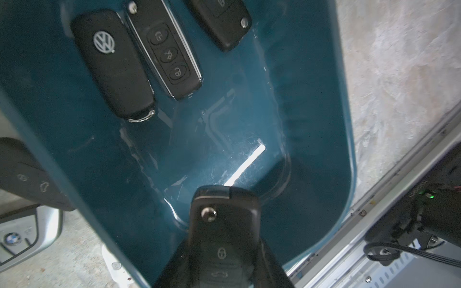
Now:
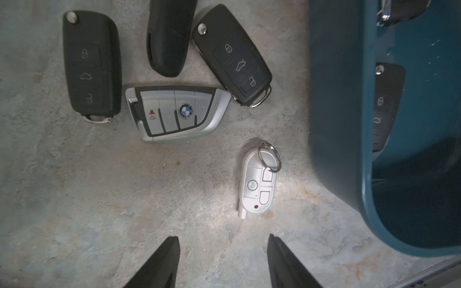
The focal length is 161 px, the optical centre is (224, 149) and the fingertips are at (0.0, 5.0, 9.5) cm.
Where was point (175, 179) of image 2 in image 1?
[47, 283]
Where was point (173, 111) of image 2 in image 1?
out of view
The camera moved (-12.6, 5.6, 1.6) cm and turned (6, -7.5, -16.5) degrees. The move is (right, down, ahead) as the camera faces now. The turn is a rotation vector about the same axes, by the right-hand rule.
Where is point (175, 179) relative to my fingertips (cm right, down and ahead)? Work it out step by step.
Same point in image 1: (47, 283)
Lens distortion: small
With the camera's turn undone = (47, 283) rotated by (-6, 7.5, 16.5) degrees = (48, 241)
Shift in x = 48 − 175 = -127 px
Pixels from centre = 48 − 224 = -176 px
Depth = (focal length × move right − pixels from centre × move ahead) / shift = (161 × (-12.6) − (-176) × 1.6) / (-127) = (-2028.6 − (-281.6)) / (-127) = -1747 / (-127) = 13.8 cm
Right of the camera ≈ -4.2 cm
Down from the camera ≈ 2.4 cm
From the fingertips = (right, down, depth) − fingertips = (-4.2, 2.4, 13.8) − (0.0, 5.0, 9.5) = (-4.2, -2.6, 4.3) cm
Between the fingers? no
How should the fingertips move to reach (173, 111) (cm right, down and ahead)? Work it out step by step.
Same point in image 1: out of view, so can't triangulate
Depth ≈ 11.9 cm
Right of the camera ≈ -3.8 cm
Down from the camera ≈ -2.6 cm
From the fingertips = (right, down, depth) − fingertips = (-3.8, -2.6, 11.9) − (0.0, 5.0, 9.5) = (-3.8, -7.6, 2.4) cm
Between the fingers? no
